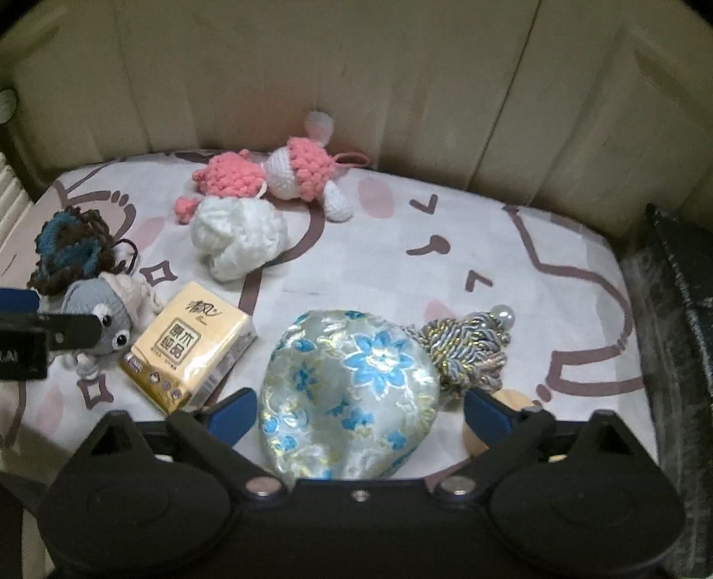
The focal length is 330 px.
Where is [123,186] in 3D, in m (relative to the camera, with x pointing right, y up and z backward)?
(-0.247, 0.127, -0.259)

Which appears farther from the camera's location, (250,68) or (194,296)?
(250,68)

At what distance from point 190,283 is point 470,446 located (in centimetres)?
19.5

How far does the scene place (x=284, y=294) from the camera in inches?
8.65

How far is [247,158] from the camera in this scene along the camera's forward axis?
0.847 ft

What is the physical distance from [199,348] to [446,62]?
0.848 feet

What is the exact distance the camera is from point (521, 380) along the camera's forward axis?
0.206 meters

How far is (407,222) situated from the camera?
26.3 cm

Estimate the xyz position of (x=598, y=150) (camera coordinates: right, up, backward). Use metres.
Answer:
(0.215, 0.145, -0.220)

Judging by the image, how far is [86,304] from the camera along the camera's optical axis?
14.8cm

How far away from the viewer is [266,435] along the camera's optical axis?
0.488 feet

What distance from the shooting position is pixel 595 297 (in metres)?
0.252

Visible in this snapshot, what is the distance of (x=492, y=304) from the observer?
23.5 cm

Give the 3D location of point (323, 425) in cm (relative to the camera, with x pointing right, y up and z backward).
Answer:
(-1.8, -5.2, -14.2)

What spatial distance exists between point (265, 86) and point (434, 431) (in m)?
0.292

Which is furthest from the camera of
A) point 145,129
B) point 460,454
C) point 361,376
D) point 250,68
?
point 145,129

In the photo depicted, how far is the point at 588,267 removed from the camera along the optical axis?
0.269 meters

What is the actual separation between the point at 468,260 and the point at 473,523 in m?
0.230

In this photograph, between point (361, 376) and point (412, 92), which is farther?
point (412, 92)

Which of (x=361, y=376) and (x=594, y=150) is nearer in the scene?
(x=361, y=376)

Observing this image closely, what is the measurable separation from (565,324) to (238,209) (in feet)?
0.845

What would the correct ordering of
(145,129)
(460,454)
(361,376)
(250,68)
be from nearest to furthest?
1. (361,376)
2. (460,454)
3. (250,68)
4. (145,129)

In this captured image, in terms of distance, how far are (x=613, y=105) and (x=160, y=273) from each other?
1.289ft
